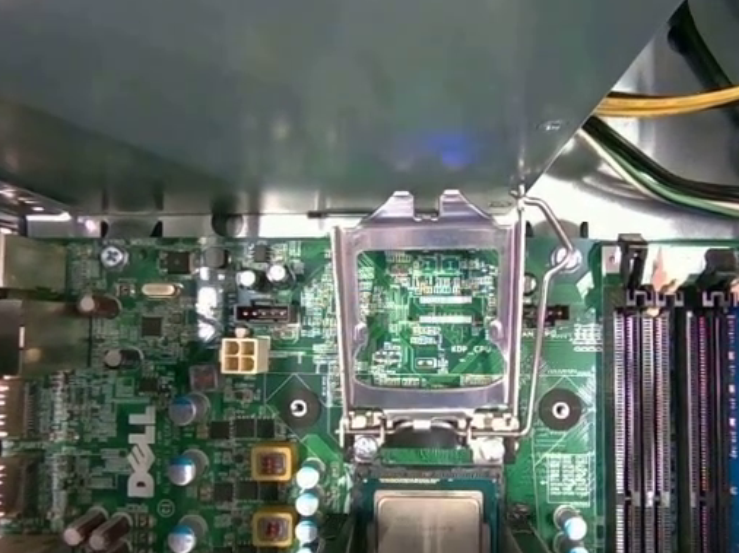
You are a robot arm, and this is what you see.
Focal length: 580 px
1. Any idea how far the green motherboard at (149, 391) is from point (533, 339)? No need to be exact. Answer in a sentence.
I get 114 mm.
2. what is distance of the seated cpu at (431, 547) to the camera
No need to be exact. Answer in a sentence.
Its depth is about 155 mm.
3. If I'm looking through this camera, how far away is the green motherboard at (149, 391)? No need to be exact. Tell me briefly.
171 mm.
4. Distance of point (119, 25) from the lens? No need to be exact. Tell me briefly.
Estimated at 74 mm.
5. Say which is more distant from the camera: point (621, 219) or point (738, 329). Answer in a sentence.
The farther one is point (621, 219).
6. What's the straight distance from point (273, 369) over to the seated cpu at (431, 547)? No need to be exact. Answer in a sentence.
I get 67 mm.
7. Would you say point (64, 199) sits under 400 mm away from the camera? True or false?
True.
